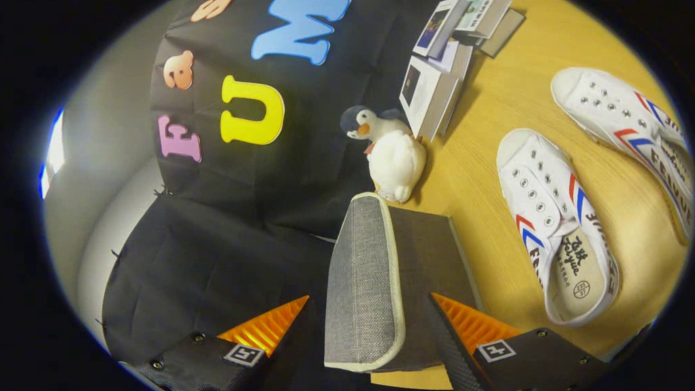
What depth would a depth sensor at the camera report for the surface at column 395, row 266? Its depth is about 0.204 meters.
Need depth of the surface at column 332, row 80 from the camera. Around 0.707 meters.
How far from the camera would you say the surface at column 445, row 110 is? I'd say 0.370 meters.
